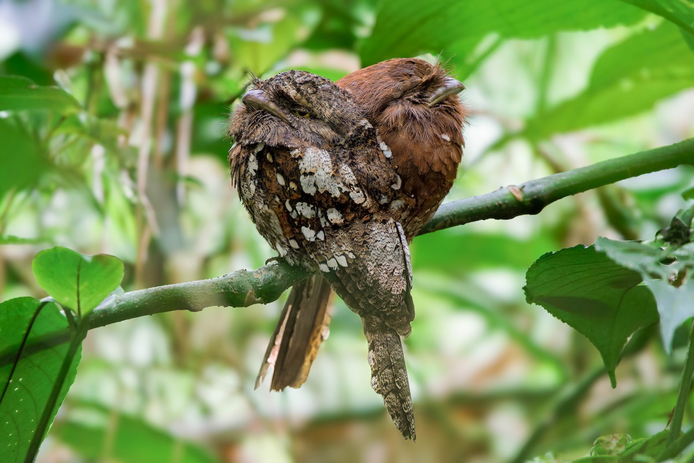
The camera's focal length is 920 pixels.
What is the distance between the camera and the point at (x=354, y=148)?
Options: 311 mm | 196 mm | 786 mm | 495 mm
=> 495 mm
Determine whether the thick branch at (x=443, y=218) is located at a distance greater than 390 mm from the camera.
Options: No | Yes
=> Yes
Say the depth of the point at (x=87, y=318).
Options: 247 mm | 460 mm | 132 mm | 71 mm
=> 460 mm
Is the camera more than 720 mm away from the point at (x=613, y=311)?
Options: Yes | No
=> No
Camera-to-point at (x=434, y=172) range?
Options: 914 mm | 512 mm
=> 512 mm
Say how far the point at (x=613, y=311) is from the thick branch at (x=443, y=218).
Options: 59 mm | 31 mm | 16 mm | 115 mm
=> 115 mm
